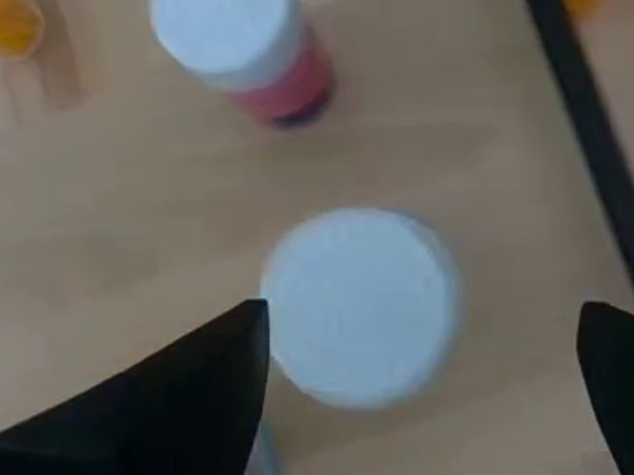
distance camera to point <536, 88>	22 cm
camera range to the white cap at <361, 303>	13 cm
lens-to-pink bottle at <241, 24> distance	16 cm
point <88, 142> distance from viewpoint	25 cm
depth of point <609, 157>	18 cm
